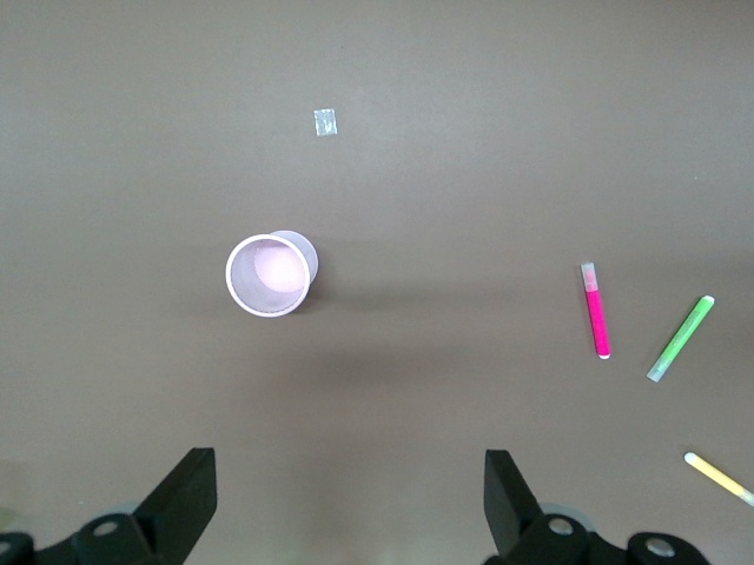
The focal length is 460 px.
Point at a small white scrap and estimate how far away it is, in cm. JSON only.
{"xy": [325, 124], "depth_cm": 54.8}
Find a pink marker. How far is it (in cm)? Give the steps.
Pixel: (587, 270)
Edges: (587, 264), (605, 358)
Apparent span = √((605 - 587)² + (358 - 264)²) = 96 px
Real span ≈ 12.9 cm
Distance = focal length × real span / apparent span = 460 × 12.9 / 96 = 61.8 cm
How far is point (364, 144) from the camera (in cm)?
55.3
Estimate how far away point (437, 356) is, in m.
0.609
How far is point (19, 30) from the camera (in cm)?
52.5
